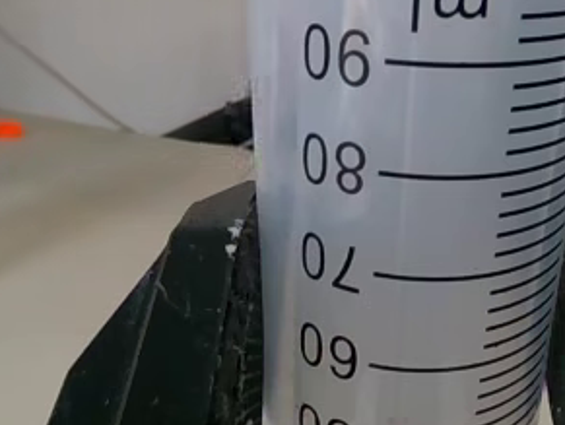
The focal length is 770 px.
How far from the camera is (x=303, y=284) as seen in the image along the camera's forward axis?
8.0cm

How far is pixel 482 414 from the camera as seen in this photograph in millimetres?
84

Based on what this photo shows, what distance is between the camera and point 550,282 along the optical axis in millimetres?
82

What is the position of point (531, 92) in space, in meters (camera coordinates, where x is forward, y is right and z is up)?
(0.066, 0.022, 0.011)

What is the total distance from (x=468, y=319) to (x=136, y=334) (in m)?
0.032

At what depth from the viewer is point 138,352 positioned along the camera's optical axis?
0.068 metres

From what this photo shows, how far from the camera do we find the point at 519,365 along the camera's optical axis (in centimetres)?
8.3

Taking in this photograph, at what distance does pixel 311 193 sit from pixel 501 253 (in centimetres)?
1.9

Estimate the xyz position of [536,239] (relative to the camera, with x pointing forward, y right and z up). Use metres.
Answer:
(0.076, 0.025, -0.003)

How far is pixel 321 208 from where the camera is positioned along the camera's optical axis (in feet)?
0.245

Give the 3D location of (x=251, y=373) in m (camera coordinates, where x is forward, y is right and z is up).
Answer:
(0.082, -0.003, -0.017)

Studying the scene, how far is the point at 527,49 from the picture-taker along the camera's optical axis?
0.064 metres

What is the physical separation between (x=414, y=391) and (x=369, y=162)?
26mm

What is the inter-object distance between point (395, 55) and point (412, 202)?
0.014 m

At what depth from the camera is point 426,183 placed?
0.228 ft

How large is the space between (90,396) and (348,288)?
0.085ft

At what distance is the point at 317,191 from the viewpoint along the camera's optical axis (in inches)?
2.92
